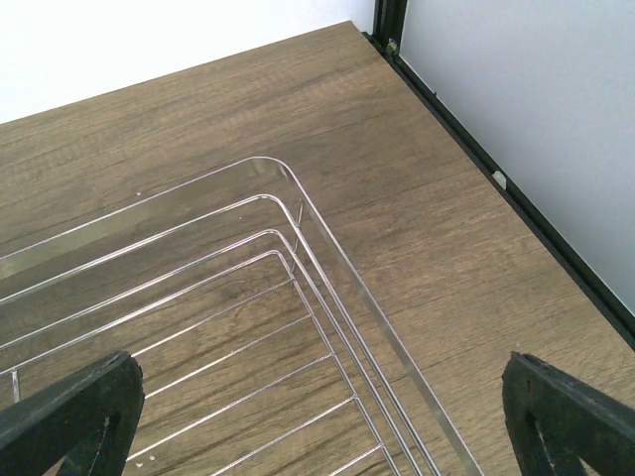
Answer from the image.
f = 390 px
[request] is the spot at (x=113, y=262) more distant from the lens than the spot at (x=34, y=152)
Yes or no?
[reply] No.
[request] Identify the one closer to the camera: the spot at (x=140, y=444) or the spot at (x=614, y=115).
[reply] The spot at (x=140, y=444) is nearer.
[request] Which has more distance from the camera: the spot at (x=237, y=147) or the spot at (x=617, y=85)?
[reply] The spot at (x=237, y=147) is further.
